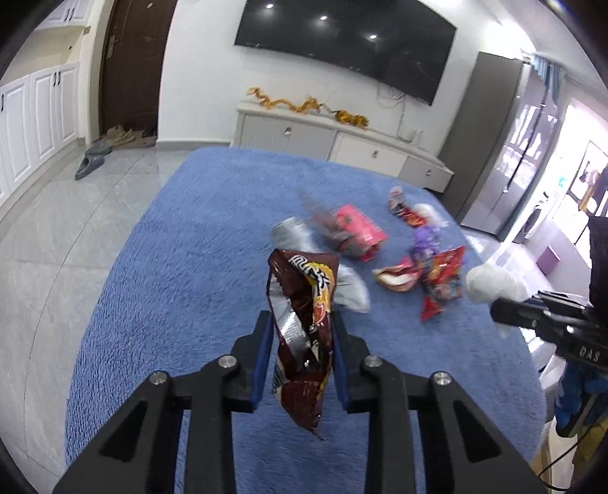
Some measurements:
How far does the camera sit from the point at (179, 120)? 129.3 centimetres
the camera and the point at (183, 380) less than 10 centimetres apart? True or false? True
Which lies at a shorter distance from the camera: the point at (452, 259) or the point at (401, 228)? The point at (452, 259)
What's the distance to the point at (410, 228) from the camera position? 37.3 centimetres
Is the point at (447, 303) less than 20 centimetres away from where the picture was taken? True or false? False
